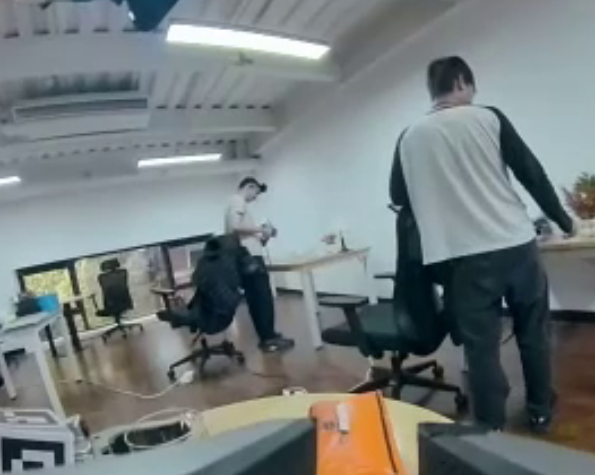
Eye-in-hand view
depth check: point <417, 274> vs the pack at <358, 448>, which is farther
Point <417, 274>, I'd say.

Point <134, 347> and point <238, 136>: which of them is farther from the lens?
point <238, 136>

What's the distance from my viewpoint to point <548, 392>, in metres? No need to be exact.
Approximately 1.1 metres.

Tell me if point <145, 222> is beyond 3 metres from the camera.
yes

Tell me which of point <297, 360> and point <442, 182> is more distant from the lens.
Point <297, 360> is more distant.

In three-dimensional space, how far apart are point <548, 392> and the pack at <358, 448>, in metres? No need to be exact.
Around 1.3 metres, point to point.

